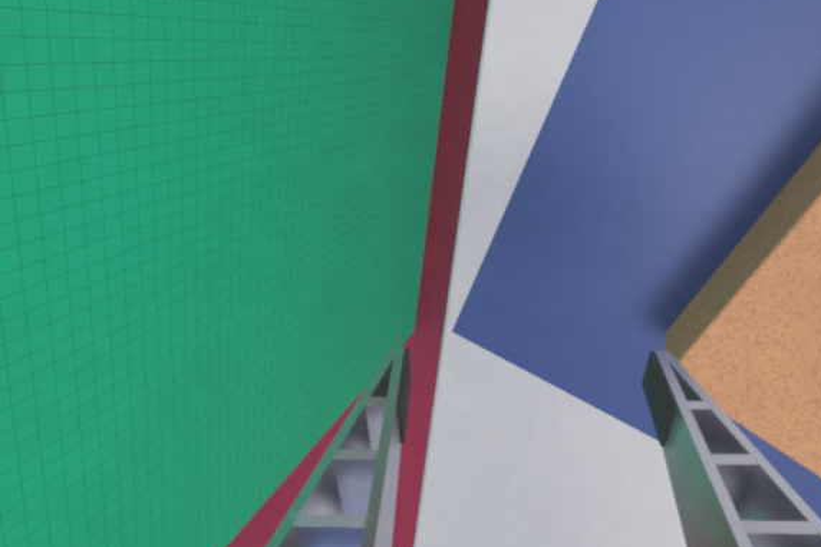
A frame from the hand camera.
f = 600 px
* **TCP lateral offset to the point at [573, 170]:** right: 3.3 centimeters
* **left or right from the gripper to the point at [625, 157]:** right
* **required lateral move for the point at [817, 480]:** right
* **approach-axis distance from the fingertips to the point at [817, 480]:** 6.4 centimeters
